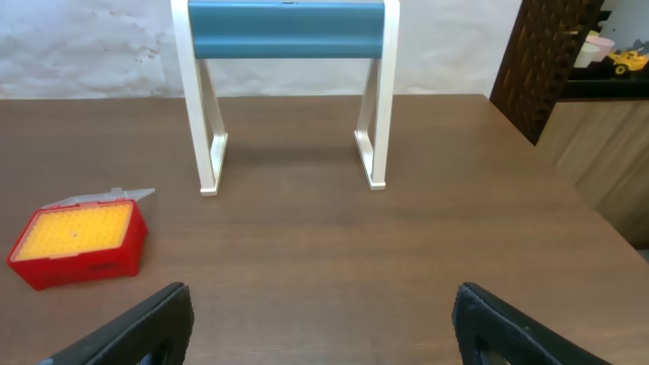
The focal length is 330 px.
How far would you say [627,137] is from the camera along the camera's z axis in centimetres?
94.1

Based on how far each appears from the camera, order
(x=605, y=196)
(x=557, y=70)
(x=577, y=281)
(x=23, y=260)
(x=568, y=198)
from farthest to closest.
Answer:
(x=605, y=196) > (x=557, y=70) > (x=568, y=198) > (x=577, y=281) > (x=23, y=260)

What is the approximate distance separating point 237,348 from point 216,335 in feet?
0.100

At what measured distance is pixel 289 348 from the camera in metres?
0.373

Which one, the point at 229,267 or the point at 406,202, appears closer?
the point at 229,267

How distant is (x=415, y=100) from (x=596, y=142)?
0.578m

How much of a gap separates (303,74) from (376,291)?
1.756 feet

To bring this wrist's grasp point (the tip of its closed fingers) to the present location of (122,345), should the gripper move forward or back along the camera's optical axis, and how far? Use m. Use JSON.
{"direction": "back", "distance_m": 0.028}

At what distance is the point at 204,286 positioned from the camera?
0.425m

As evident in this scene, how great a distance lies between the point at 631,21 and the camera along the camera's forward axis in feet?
2.971

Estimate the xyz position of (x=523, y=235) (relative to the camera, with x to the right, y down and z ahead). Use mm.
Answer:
(308, 77, 507)

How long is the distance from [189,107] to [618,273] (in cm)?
64.8

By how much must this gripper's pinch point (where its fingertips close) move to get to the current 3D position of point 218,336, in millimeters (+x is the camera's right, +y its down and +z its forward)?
(-120, 138, 282)

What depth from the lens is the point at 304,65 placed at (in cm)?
76.0

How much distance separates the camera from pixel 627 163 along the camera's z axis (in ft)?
3.309

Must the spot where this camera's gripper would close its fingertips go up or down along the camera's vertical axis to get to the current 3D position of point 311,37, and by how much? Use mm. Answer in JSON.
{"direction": "up", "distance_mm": 236}

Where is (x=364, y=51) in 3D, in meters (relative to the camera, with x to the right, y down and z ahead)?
(0.058, -0.187, 0.461)

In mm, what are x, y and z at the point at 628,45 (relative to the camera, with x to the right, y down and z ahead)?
(857, -395, 929)

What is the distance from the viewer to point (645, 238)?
4.185 feet

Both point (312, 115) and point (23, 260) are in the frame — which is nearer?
point (23, 260)

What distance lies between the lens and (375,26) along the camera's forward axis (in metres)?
0.446

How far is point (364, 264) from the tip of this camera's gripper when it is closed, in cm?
37.4

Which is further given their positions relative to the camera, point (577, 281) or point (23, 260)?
point (577, 281)

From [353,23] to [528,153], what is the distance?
0.463 m

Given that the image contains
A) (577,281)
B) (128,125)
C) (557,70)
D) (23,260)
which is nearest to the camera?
(23,260)

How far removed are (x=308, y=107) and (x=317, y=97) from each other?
0.054 meters

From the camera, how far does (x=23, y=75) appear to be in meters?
0.713
